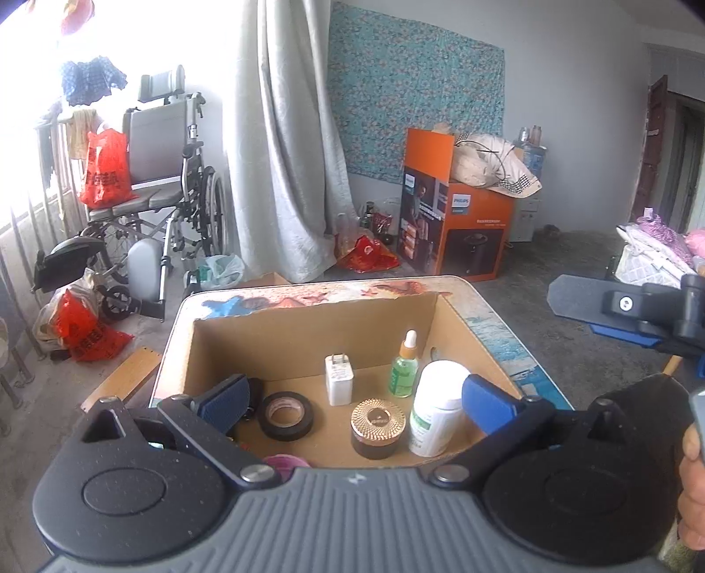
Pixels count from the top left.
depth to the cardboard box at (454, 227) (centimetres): 146.0
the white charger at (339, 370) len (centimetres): 6.4
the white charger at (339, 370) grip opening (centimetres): 3.2
